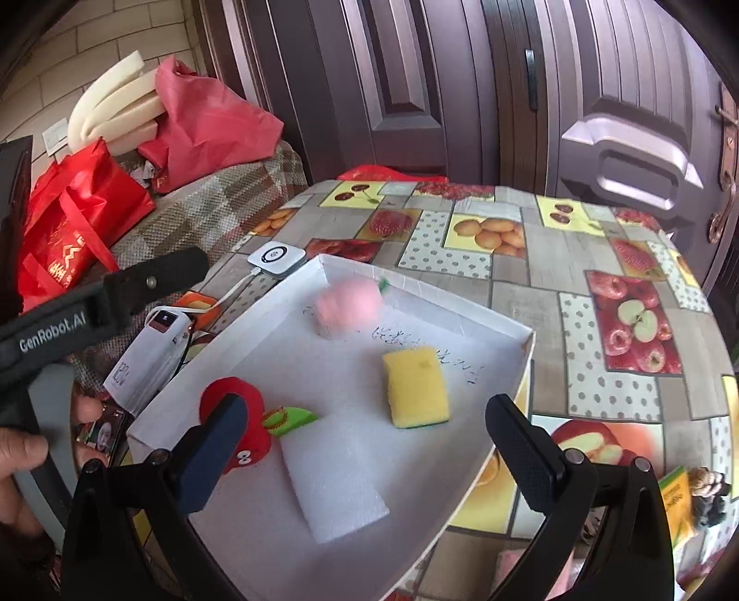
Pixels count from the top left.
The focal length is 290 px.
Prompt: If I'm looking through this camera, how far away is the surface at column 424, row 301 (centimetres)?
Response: Somewhere near 26.7 cm.

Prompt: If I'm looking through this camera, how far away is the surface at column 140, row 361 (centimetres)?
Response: Somewhere near 26.0 cm.

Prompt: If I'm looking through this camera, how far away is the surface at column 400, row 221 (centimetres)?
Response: Somewhere near 43.7 cm.

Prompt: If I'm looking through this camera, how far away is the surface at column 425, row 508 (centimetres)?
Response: Somewhere near 15.5 cm.

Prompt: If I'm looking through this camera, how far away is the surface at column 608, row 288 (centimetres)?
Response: Somewhere near 26.3 cm.

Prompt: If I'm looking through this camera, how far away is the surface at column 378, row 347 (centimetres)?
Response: Somewhere near 26.7 cm.

